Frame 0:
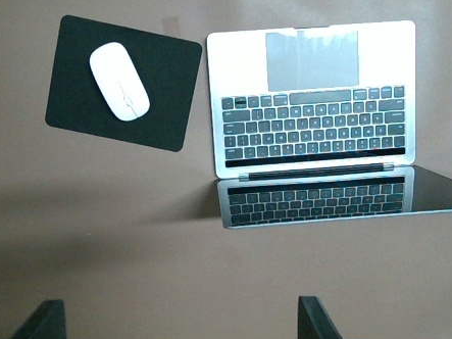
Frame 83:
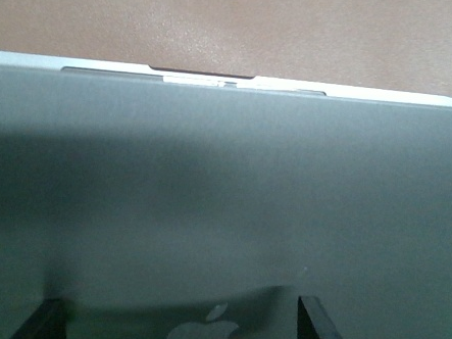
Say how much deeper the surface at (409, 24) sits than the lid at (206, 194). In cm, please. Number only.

9.6

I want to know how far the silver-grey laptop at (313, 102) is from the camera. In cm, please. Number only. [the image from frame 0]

58.4

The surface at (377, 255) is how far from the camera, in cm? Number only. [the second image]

15.8

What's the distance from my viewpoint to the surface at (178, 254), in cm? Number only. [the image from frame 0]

61.4

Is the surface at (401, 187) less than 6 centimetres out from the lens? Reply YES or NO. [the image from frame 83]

NO

